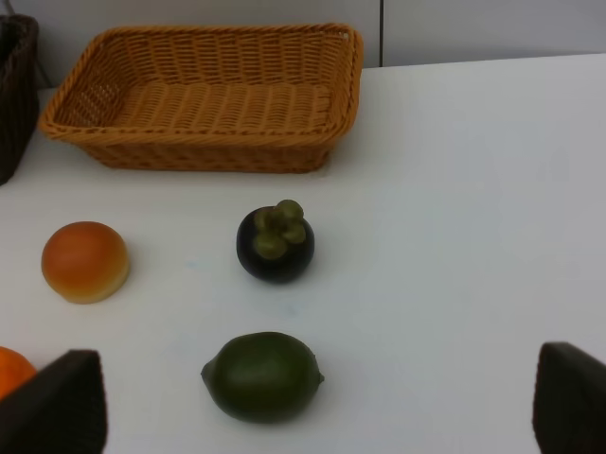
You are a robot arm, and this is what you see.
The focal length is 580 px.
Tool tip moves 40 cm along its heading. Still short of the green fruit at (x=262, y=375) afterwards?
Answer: No.
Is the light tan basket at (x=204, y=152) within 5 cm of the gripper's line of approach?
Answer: No.
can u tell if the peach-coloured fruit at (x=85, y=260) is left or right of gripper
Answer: Left.
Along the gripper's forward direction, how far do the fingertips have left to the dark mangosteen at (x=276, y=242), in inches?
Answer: 11.7 in.
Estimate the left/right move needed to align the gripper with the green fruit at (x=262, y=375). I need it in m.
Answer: Left by 0.023 m.
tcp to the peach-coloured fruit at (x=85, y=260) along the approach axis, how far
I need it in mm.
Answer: 309 mm.
